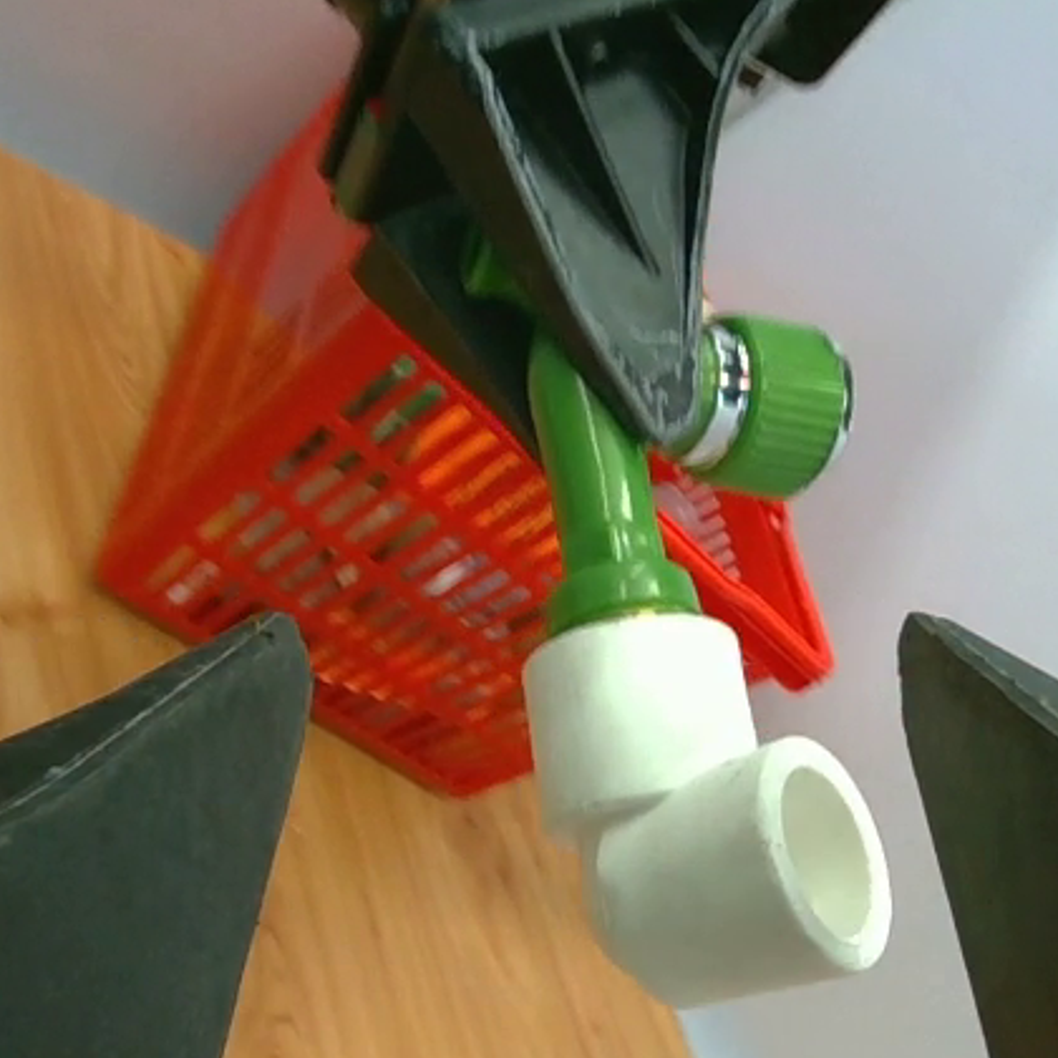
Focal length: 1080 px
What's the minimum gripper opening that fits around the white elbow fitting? Best guess: 45 mm.
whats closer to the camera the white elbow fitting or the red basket The white elbow fitting, it seems.
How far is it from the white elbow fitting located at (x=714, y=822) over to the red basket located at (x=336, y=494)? I'd say 345 mm.
